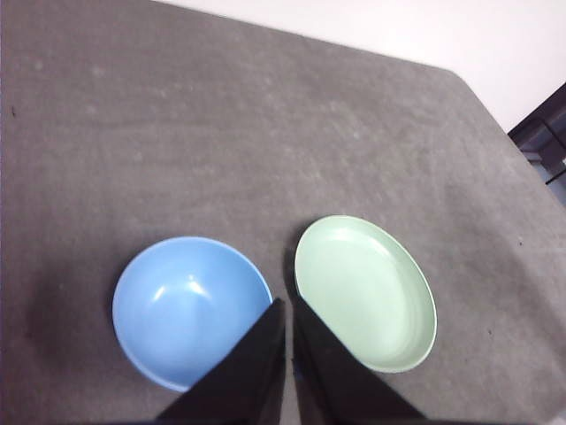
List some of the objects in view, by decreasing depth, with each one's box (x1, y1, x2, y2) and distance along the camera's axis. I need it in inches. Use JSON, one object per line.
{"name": "light green plate", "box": [294, 216, 437, 372], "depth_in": 19.8}
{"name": "blue bowl", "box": [112, 236, 272, 391], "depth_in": 15.2}

